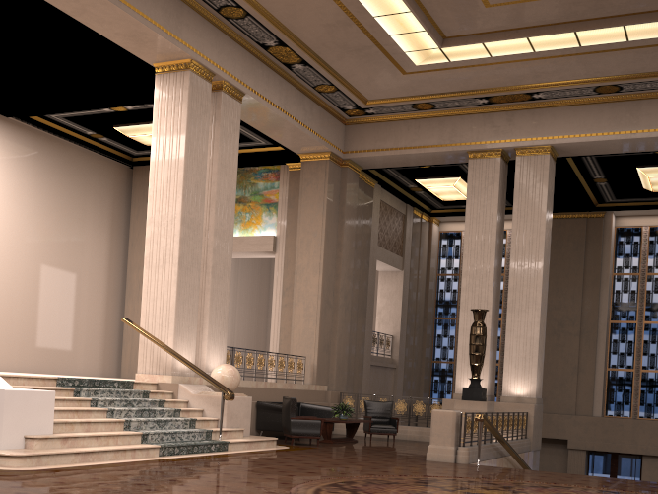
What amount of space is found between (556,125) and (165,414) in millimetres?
10505

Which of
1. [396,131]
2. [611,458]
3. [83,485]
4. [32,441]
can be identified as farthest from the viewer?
[611,458]

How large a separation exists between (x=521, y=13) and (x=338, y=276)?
735 centimetres

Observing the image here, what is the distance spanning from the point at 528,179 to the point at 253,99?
20.2ft

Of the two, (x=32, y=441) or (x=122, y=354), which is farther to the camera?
(x=122, y=354)

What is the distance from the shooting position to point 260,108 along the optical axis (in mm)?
17360

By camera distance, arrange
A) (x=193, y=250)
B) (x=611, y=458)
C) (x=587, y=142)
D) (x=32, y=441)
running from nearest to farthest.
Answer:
(x=32, y=441) → (x=193, y=250) → (x=587, y=142) → (x=611, y=458)

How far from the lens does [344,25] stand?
51.8 feet

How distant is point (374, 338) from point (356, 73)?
795 cm

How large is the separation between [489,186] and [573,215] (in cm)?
677

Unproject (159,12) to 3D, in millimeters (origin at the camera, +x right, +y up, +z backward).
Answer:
(-2640, 3580, -14022)

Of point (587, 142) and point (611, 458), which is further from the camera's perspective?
point (611, 458)

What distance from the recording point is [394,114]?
66.3ft

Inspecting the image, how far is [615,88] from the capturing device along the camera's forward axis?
17940mm

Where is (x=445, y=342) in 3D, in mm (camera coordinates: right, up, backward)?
(3568, -2921, -26587)

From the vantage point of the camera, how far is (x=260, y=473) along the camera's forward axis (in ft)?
32.1

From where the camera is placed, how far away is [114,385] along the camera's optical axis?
13182mm

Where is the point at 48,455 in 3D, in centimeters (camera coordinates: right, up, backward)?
(-309, -227, -923)

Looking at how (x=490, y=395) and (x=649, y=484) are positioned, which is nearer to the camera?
(x=649, y=484)

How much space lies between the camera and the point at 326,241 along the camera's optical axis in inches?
786

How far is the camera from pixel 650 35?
15.6m

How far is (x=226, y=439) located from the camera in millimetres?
13178

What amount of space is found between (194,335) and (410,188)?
1058 cm
